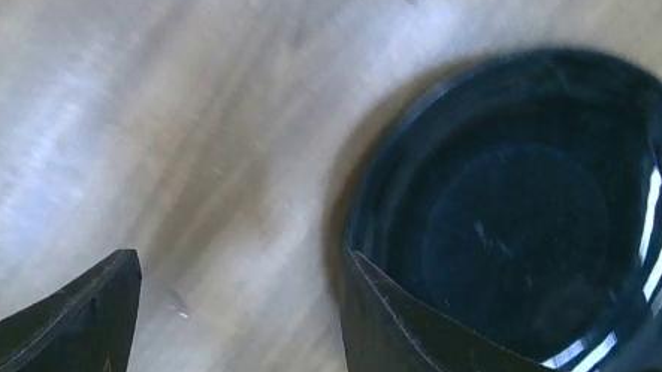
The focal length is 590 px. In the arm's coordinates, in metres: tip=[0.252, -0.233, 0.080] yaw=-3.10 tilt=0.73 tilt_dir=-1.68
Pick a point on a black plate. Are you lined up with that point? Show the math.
Black plate: pixel (538, 199)
Where the gripper would land if lowered straight down: (221, 215)
Offset right in the picture ≈ 0.121 m
Offset up in the picture ≈ 0.004 m
Picture right, in the arm's axes = (cos(yaw), sin(yaw)) = (cos(-3.10), sin(-3.10)) = (-0.999, -0.042)
Picture up, in the arm's axes = (-sin(yaw), cos(yaw)) = (0.042, -0.999)
Move = offset right × picture right + offset up × picture up = 0.121 × (-0.999, -0.042) + 0.004 × (0.042, -0.999) = (-0.121, -0.009) m
Target = tip + move = (0.252, -0.233) + (-0.121, -0.009) = (0.131, -0.242) m
Distance to move = √((-0.121)² + (-0.009)²) = 0.121 m
Lined up (within 0.02 m)? 0.121 ≥ 0.02, so no
